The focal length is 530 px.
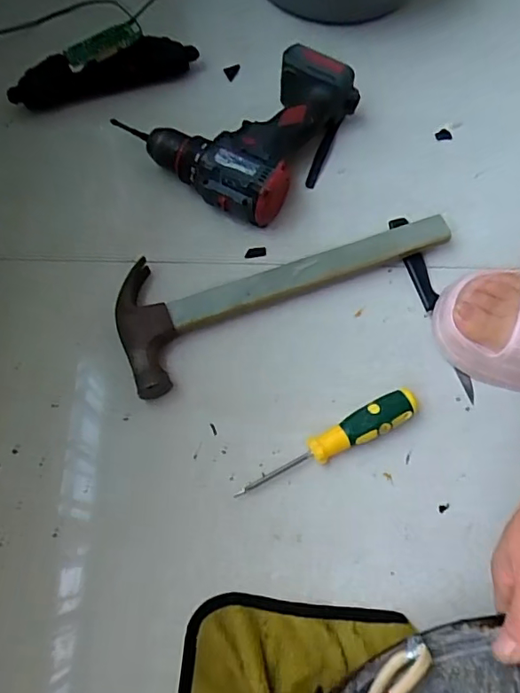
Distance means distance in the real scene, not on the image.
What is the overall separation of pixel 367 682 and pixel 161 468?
8.48 inches

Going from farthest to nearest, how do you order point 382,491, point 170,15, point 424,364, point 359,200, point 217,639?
point 170,15
point 359,200
point 424,364
point 382,491
point 217,639

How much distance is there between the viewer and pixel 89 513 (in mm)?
424

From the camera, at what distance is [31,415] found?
17.87 inches

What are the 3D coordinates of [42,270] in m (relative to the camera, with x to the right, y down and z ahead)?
(-0.205, -0.071, 0.499)

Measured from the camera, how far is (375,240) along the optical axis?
51.0cm

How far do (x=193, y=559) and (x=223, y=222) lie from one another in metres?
0.323

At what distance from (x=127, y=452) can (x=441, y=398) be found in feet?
0.918

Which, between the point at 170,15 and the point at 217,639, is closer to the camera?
the point at 217,639

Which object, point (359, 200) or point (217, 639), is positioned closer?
point (217, 639)

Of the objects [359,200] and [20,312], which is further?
[359,200]

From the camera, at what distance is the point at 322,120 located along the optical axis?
54.0 centimetres

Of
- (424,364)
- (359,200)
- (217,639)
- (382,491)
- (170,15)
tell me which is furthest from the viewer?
(170,15)

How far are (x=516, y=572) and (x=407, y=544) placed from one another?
14.6cm

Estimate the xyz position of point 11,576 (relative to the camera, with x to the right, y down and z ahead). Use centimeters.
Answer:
(-19.1, 17.7, 40.7)

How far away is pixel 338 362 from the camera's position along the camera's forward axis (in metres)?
0.491

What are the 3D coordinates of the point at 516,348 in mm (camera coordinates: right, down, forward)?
(216, 2, 446)

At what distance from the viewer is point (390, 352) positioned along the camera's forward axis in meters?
0.495

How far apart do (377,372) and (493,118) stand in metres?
0.359

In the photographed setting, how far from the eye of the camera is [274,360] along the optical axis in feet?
1.600

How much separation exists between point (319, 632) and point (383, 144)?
485mm

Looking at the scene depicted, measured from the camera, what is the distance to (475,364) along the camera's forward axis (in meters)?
0.474

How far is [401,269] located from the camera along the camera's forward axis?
0.522 m
